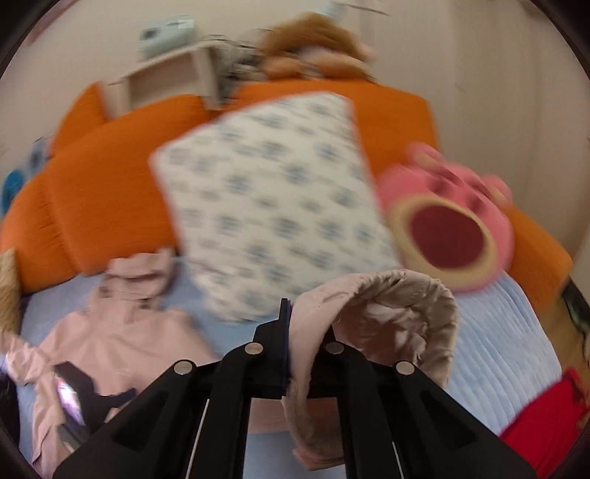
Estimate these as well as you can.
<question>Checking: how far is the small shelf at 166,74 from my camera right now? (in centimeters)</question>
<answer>45.2 centimeters.</answer>
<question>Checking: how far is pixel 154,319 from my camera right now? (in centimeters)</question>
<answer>36.2 centimeters.</answer>
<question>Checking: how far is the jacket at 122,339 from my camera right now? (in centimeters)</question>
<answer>31.6 centimeters.</answer>
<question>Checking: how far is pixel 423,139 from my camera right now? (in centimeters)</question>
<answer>48.3 centimeters.</answer>
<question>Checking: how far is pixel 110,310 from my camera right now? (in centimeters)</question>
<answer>38.2 centimeters.</answer>
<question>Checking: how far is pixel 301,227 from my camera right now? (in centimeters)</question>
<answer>34.2 centimeters.</answer>
